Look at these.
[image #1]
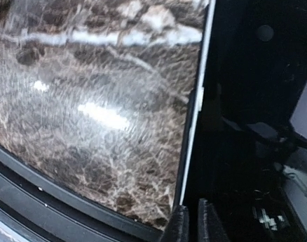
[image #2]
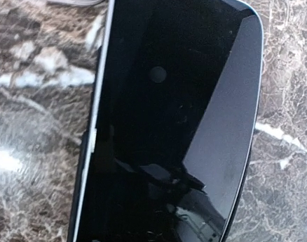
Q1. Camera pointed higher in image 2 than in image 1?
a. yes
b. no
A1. a

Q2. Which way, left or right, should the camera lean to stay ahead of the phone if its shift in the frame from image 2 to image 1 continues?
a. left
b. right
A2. b

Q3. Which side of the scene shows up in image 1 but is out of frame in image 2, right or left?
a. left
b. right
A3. a

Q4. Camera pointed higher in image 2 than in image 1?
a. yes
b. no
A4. a

